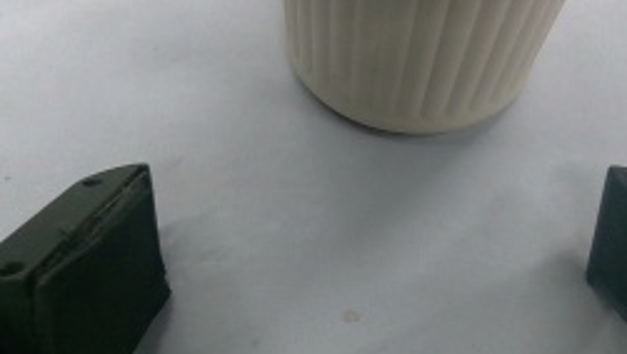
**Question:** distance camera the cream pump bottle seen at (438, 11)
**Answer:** Its depth is about 88 mm.

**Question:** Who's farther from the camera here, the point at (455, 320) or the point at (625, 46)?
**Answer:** Looks like the point at (625, 46).

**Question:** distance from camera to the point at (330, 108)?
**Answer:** Looks like 121 mm.

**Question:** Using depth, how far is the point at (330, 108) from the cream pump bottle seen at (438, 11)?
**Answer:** Somewhere around 39 mm.

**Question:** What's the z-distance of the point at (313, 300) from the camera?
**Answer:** The point at (313, 300) sits about 102 mm away.

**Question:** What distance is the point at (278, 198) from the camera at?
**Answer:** Approximately 112 mm.

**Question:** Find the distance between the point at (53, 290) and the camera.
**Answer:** Somewhere near 64 mm.

